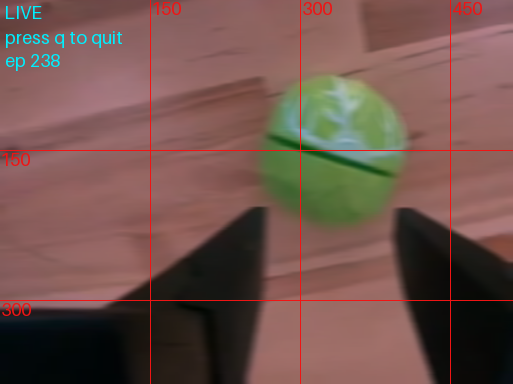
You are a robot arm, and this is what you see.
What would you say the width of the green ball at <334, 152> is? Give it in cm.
approx. 4.6 centimetres
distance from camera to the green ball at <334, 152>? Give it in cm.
approx. 12.9 centimetres
